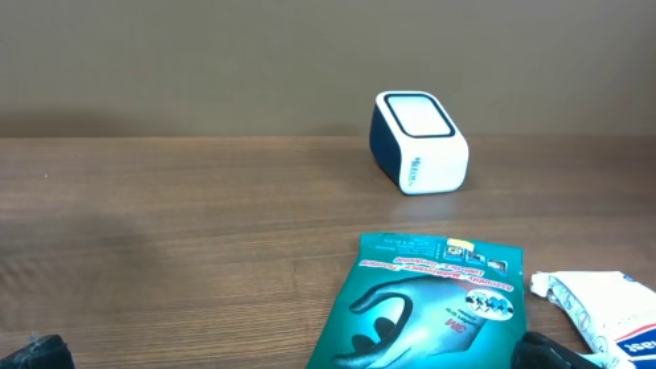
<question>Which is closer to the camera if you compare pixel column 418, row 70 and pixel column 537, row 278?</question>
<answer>pixel column 537, row 278</answer>
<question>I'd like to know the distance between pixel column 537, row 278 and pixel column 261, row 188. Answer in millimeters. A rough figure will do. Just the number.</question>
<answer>295</answer>
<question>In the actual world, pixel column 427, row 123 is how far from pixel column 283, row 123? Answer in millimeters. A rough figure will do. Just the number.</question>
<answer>210</answer>
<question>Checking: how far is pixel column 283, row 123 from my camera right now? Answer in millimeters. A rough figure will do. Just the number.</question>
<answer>629</answer>
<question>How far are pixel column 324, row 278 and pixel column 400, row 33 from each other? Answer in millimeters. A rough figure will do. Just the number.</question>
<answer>379</answer>
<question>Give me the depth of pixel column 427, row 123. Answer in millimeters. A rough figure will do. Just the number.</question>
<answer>528</answer>
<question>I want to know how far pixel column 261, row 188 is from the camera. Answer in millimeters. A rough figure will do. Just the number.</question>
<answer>496</answer>
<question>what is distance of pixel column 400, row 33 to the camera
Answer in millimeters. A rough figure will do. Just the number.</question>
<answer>600</answer>
